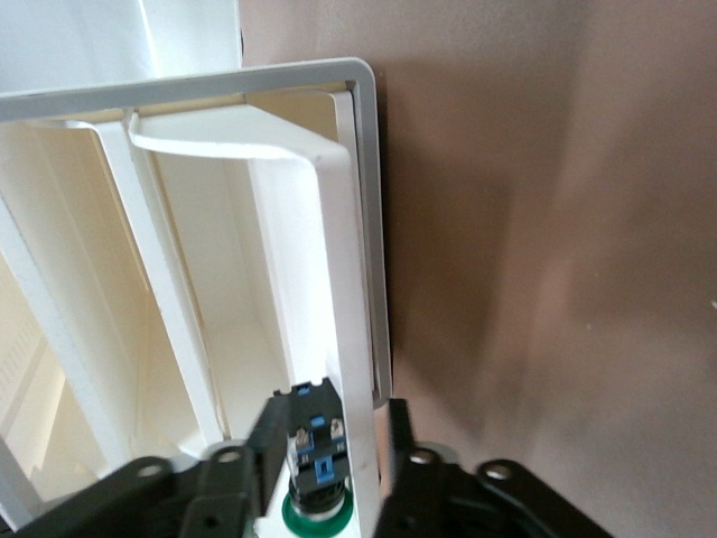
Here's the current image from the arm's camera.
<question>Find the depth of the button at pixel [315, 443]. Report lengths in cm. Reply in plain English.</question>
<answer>The button at pixel [315, 443] has a depth from the camera of 20.0 cm.</answer>
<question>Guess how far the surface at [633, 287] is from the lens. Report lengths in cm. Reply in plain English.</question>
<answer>Seen from the camera, the surface at [633, 287] lies at a depth of 14.6 cm.</answer>
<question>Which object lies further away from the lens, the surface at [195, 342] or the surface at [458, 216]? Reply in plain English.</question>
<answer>Checking the surface at [195, 342] against the surface at [458, 216], the farther from the camera turns out to be the surface at [195, 342].</answer>
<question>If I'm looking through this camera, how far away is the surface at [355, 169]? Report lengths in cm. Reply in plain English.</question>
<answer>Along the camera's viewing axis, the surface at [355, 169] is 29.5 cm out.</answer>
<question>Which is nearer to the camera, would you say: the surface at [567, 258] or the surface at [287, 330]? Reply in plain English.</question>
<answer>Of the surface at [567, 258] and the surface at [287, 330], nearest the camera position is the surface at [567, 258].</answer>
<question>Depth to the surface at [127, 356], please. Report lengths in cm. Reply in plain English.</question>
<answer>The estimated depth of the surface at [127, 356] from the camera is 38.7 cm.</answer>
